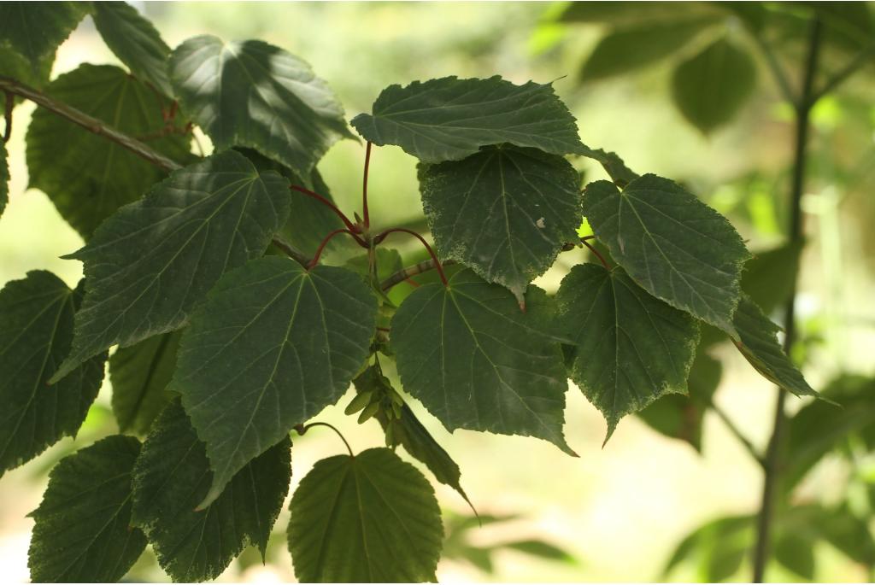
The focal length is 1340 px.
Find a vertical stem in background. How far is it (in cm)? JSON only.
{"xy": [789, 313], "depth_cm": 122.7}
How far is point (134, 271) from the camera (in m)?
0.683
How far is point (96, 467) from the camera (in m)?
0.717
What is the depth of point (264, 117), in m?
0.769
